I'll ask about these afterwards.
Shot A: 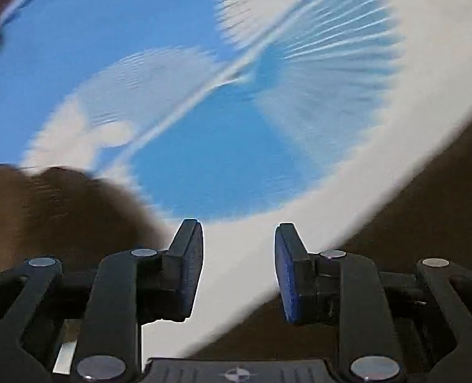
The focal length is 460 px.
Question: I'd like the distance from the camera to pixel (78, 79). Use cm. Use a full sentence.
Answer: Pixel (78, 79) appears at a camera distance of 52.5 centimetres.

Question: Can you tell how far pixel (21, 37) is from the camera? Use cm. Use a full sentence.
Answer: The picture puts pixel (21, 37) at a depth of 71.0 centimetres.

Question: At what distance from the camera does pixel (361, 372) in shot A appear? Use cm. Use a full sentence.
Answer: The picture puts pixel (361, 372) in shot A at a depth of 6.0 centimetres.

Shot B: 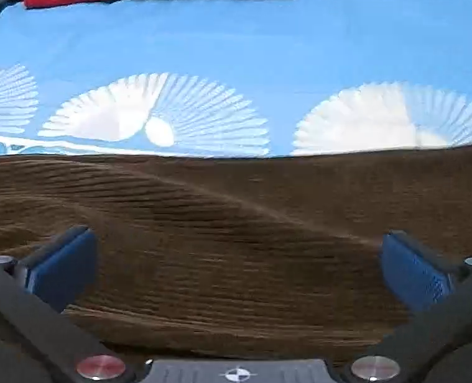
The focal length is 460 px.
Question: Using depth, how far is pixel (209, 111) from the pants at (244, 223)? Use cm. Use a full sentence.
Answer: The straight-line distance between pixel (209, 111) and the pants at (244, 223) is 19.7 centimetres.

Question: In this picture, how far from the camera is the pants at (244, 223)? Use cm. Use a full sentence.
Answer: From the lens, the pants at (244, 223) are about 37.0 centimetres away.

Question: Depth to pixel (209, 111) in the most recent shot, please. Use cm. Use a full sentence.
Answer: The depth of pixel (209, 111) in the most recent shot is 52.5 centimetres.

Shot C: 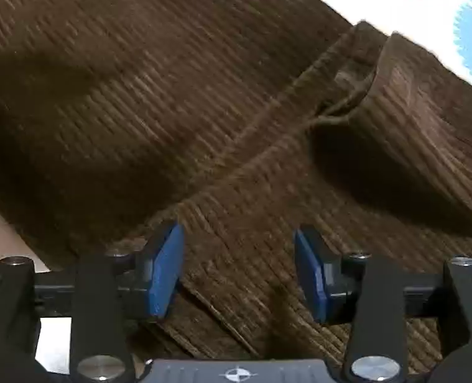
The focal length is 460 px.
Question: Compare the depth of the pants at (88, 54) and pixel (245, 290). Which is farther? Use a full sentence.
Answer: Depth comparison of the pants at (88, 54) and pixel (245, 290): the farther is the pants at (88, 54).

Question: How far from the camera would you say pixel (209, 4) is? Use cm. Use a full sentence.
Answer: Measured from the camera, pixel (209, 4) is 28.0 centimetres away.

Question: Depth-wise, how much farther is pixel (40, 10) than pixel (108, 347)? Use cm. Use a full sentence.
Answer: Relative to pixel (108, 347), pixel (40, 10) is further back by 19.1 centimetres.

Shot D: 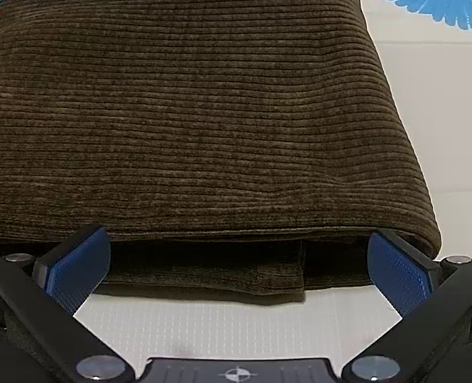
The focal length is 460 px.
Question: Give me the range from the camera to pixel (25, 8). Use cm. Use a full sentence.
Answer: Along the camera's viewing axis, pixel (25, 8) is 33.1 centimetres out.

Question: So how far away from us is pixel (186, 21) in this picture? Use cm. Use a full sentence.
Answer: From where the picture was taken, pixel (186, 21) is about 31.3 centimetres away.

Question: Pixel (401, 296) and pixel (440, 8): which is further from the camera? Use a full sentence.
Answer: Of pixel (401, 296) and pixel (440, 8), the one farther from the camera is pixel (440, 8).

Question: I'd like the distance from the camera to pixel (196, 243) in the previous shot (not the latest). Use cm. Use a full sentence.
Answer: The distance from the camera to pixel (196, 243) in the previous shot (not the latest) comes out to 21.2 centimetres.

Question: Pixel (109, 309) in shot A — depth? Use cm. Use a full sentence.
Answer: Pixel (109, 309) in shot A is at a depth of 7.6 centimetres.

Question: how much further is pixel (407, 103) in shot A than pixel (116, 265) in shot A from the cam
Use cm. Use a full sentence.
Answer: Behind pixel (116, 265) in shot A, at a greater camera distance, sits pixel (407, 103) in shot A, by 19.8 centimetres.

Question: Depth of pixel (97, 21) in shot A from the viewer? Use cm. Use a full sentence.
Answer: The distance between the lens and pixel (97, 21) in shot A is 58.1 centimetres.

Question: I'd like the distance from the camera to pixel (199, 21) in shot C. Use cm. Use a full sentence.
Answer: Pixel (199, 21) in shot C is at a depth of 27.7 centimetres.

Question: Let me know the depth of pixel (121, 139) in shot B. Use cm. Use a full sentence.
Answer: The distance between the lens and pixel (121, 139) in shot B is 49.5 centimetres.

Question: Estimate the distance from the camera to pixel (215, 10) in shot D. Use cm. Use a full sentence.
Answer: The estimated depth of pixel (215, 10) in shot D from the camera is 31.6 centimetres.

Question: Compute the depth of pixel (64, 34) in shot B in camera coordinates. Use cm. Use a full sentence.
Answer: Pixel (64, 34) in shot B is at a depth of 72.0 centimetres.

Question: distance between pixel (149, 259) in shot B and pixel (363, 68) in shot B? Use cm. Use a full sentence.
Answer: As the crow flies, pixel (149, 259) in shot B to pixel (363, 68) in shot B is 37.8 centimetres.

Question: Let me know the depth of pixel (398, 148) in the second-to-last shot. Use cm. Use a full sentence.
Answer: Pixel (398, 148) in the second-to-last shot lies at roughly 21.3 centimetres from the camera.

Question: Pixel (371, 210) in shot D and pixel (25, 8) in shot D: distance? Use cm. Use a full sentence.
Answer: From pixel (371, 210) in shot D to pixel (25, 8) in shot D it is 30.6 centimetres.

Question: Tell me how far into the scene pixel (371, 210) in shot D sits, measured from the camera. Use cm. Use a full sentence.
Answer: The camera depth at pixel (371, 210) in shot D is 22.0 centimetres.

